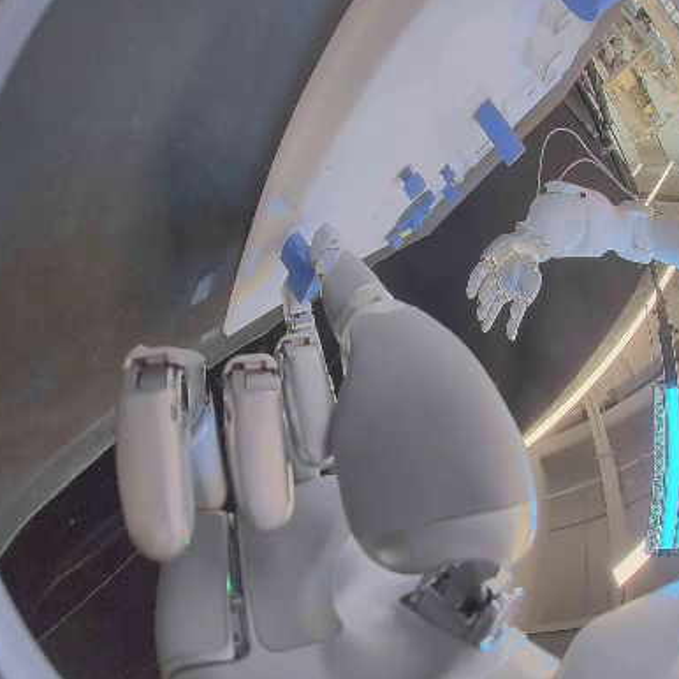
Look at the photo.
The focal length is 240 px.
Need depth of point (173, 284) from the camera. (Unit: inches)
3.6

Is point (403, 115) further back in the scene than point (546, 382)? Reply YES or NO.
NO

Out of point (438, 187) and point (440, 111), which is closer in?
point (440, 111)

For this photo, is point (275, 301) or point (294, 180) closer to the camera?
point (294, 180)

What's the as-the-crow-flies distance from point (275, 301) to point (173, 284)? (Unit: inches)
4.3

